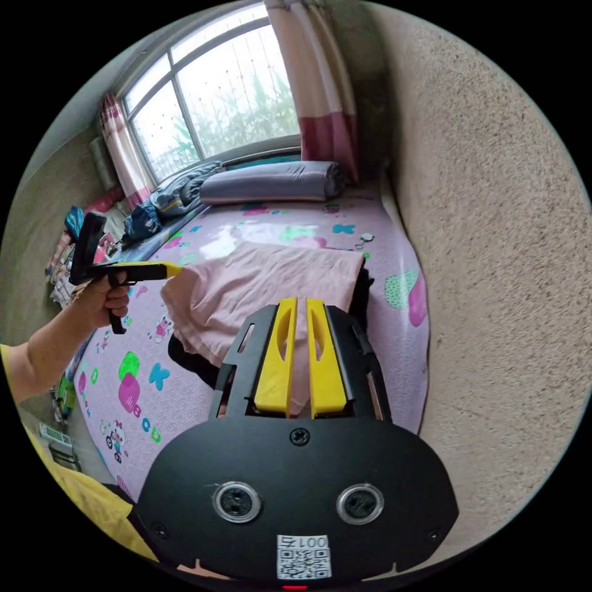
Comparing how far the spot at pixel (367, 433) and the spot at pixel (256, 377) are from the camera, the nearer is the spot at pixel (367, 433).
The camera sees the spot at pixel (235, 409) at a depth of 6 centimeters.
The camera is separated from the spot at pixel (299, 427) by 5 centimeters.
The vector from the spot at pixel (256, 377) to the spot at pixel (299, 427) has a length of 3 centimeters.
